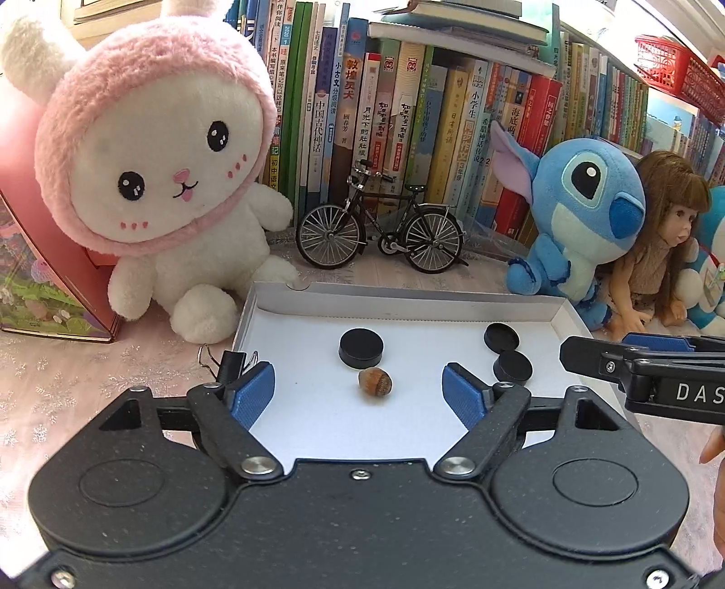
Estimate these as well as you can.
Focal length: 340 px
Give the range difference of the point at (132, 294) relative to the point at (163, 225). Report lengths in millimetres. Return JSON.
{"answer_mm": 35}

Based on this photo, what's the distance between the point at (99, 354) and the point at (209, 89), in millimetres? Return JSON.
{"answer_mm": 223}

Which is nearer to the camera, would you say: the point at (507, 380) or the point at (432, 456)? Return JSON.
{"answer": "point at (432, 456)"}

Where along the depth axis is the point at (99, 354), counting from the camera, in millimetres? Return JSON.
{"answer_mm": 215}

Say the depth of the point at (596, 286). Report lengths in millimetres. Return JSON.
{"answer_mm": 310}

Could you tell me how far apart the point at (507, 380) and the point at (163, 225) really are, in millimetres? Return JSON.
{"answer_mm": 272}

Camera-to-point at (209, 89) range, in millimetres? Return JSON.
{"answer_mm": 140}

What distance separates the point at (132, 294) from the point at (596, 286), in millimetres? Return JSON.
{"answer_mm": 443}

